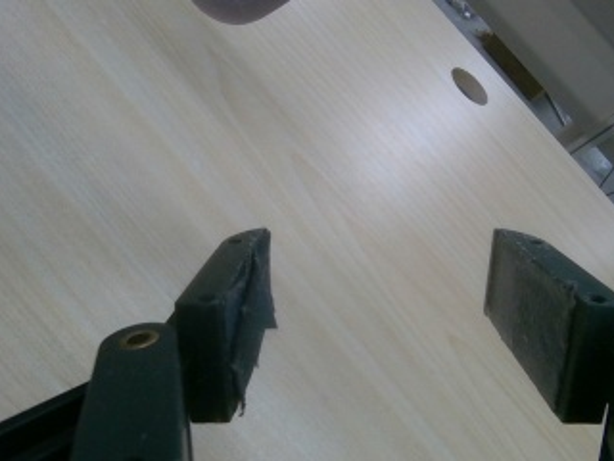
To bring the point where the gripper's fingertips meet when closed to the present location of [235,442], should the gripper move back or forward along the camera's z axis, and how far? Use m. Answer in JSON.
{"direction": "forward", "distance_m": 0.058}

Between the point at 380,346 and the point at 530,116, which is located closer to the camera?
the point at 380,346

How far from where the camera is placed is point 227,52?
0.897 ft

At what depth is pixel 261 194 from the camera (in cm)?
23.3

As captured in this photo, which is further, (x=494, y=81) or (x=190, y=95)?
(x=494, y=81)

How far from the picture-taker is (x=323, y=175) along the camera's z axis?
0.860 ft

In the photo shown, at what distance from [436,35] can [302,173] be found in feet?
0.958

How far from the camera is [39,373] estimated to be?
0.152m

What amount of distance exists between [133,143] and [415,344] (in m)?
0.183

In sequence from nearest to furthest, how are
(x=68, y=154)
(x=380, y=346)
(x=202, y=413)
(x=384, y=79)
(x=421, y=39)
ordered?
(x=202, y=413) → (x=68, y=154) → (x=380, y=346) → (x=384, y=79) → (x=421, y=39)

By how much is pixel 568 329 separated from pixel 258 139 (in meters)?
0.211

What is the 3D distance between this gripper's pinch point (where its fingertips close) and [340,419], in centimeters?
11.5

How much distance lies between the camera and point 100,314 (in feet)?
0.556

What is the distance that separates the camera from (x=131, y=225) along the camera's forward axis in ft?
0.630

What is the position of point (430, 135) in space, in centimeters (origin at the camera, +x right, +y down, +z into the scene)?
(10.4, -8.0, 34.1)

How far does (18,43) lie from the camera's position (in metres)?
0.210

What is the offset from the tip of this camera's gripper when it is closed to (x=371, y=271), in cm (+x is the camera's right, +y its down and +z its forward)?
(2.0, 1.8, 13.2)

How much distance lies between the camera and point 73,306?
16.7cm

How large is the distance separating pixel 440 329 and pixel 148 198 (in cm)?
17.8

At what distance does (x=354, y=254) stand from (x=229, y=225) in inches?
2.92

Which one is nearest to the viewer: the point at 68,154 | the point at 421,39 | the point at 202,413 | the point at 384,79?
the point at 202,413

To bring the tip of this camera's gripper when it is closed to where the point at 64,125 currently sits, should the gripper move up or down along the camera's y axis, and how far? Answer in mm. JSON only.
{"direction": "up", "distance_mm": 55}

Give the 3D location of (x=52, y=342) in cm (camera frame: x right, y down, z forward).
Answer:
(-9.2, 4.1, 15.8)

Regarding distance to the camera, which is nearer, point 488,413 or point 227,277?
point 227,277

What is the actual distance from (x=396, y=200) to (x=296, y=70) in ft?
0.384

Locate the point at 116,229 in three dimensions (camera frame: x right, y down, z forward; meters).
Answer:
(-0.082, 0.000, 0.188)

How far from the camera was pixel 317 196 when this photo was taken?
25.1 cm
